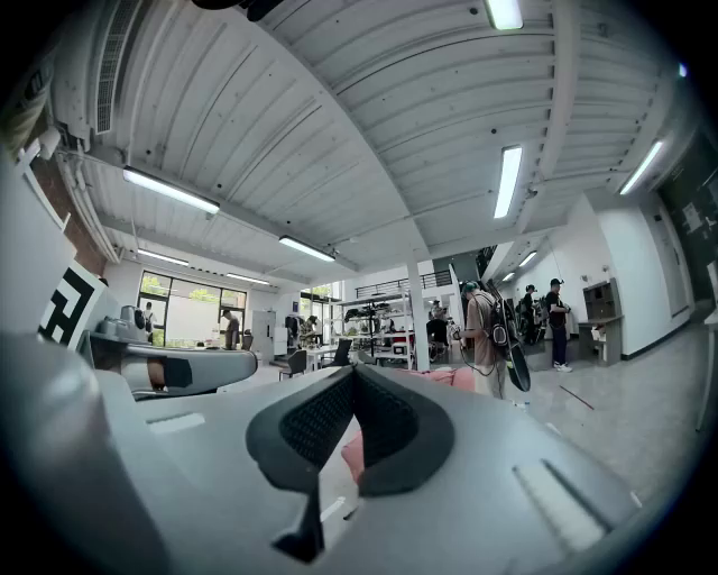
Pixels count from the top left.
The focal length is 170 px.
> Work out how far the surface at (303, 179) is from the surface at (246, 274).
361.6 cm
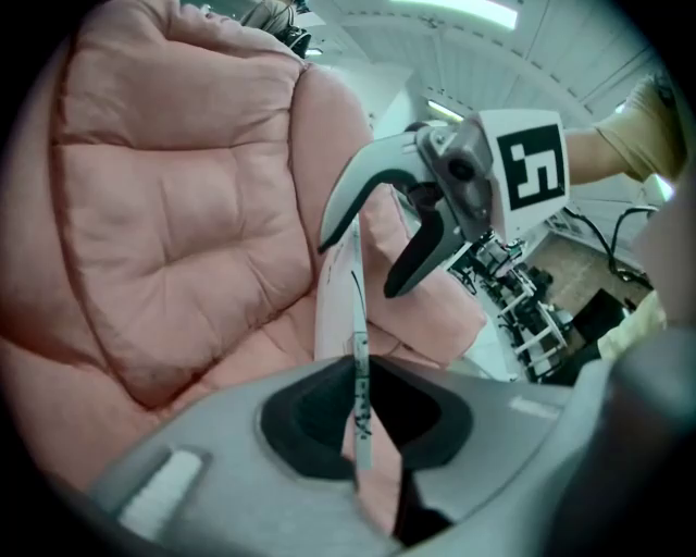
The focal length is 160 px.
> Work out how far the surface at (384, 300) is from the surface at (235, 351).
26.6 cm
